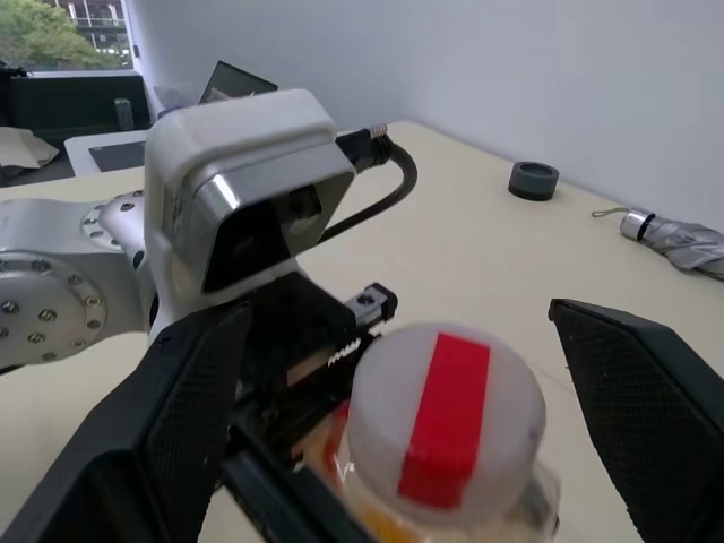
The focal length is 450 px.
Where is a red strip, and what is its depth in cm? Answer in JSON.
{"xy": [441, 455], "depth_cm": 8.3}
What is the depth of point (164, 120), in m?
0.107
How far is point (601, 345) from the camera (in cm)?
8.5
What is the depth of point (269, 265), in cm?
14.7
